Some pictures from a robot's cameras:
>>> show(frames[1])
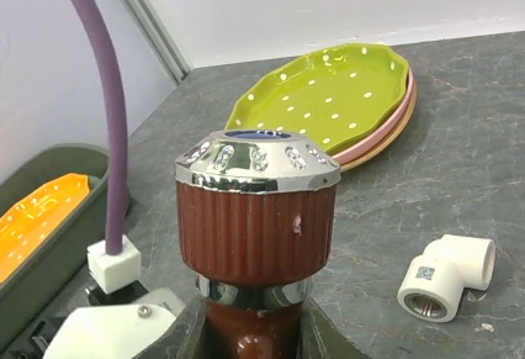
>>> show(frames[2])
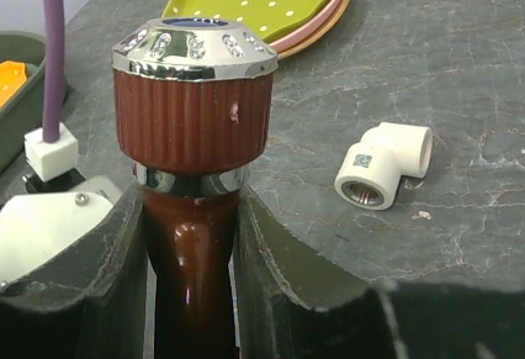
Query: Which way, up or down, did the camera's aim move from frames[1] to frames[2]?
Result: Down
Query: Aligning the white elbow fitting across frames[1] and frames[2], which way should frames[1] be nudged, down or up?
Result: Up
